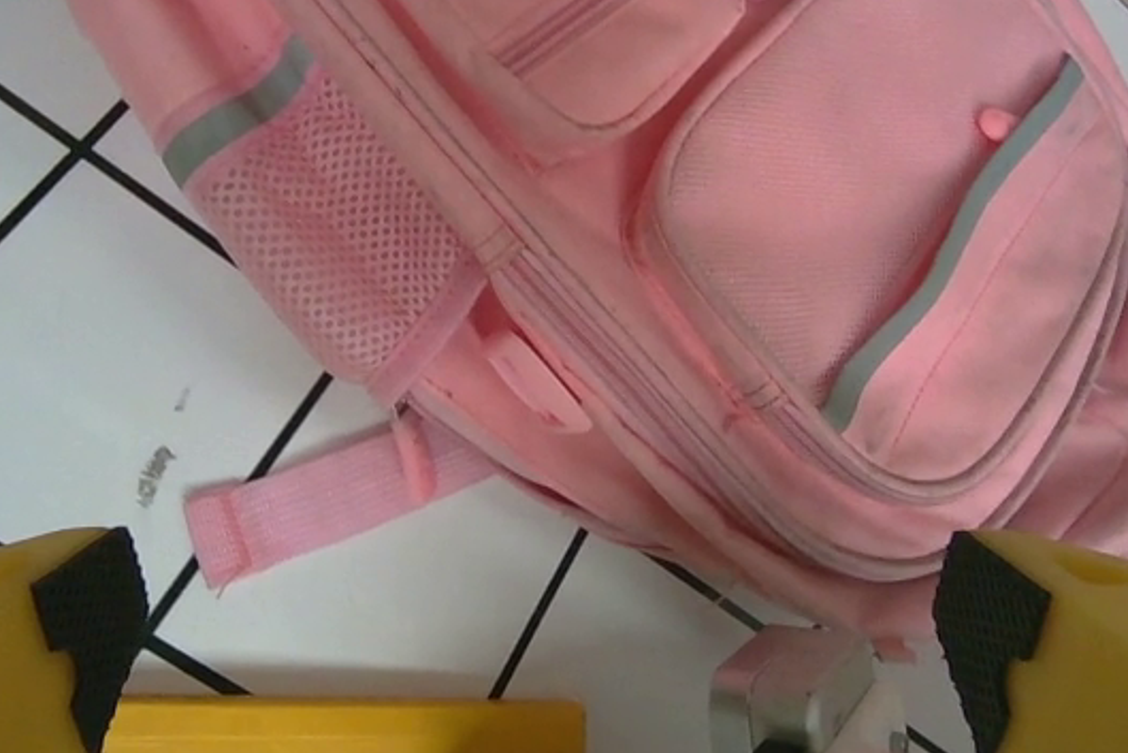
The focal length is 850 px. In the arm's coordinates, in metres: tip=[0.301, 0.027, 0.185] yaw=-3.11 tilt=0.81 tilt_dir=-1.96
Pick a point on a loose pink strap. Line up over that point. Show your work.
Loose pink strap: pixel (308, 504)
Where the gripper would land: (304, 517)
Error right in the image: about 0.001 m
Error up in the image: about 0.004 m
Image right, in the arm's axes = (cos(yaw), sin(yaw)) = (cos(-3.11), sin(-3.11)) = (-1.000, -0.032)
Image up, in the arm's axes = (-sin(yaw), cos(yaw)) = (0.032, -1.000)
Move = error right * image right + error up * image up = 0.001 * (-1.000, -0.032) + 0.004 * (0.032, -1.000) = (-0.001, -0.004) m
Target = tip + move = (0.301, 0.027) + (-0.001, -0.004) = (0.300, 0.023) m
Length of the move = sqrt((-0.001)^2 + (-0.004)^2) = 0.004 m
Lined up before moving (within 0.02 m)? 0.004 < 0.02, so yes
